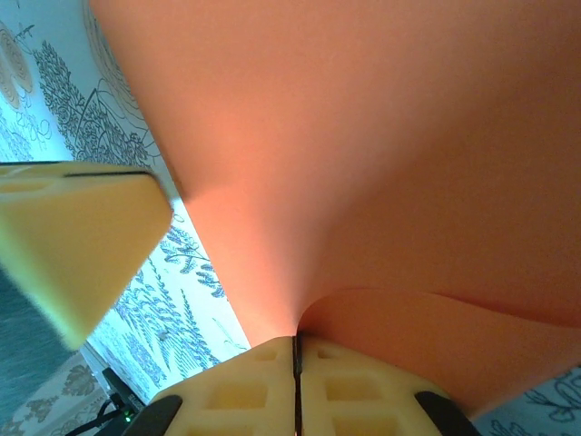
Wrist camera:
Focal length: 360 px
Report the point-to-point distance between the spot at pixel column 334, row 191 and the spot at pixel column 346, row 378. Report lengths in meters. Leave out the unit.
0.037

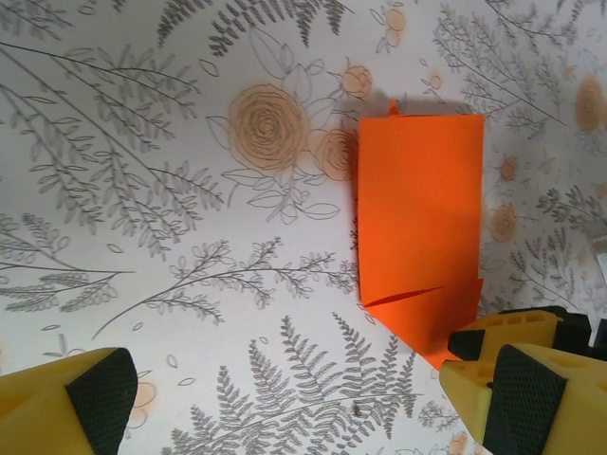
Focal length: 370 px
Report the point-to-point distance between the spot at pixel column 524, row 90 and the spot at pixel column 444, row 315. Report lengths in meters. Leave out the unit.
0.171

